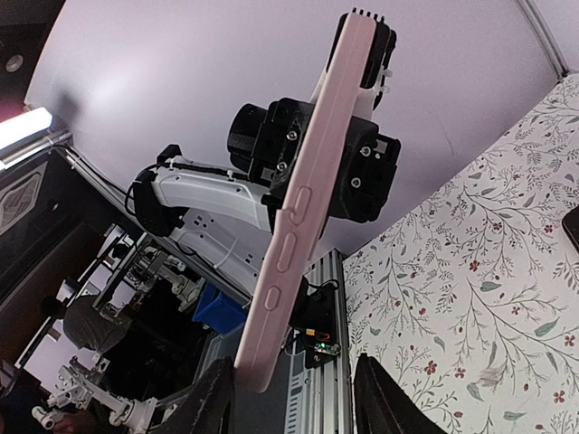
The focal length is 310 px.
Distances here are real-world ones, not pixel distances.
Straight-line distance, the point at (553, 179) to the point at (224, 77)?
~62.8 cm.
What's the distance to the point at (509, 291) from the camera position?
~32.4 cm.
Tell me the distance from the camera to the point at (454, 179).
~56.7 cm.
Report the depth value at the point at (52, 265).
~348.3 cm.
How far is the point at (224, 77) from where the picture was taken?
~57.8 cm.
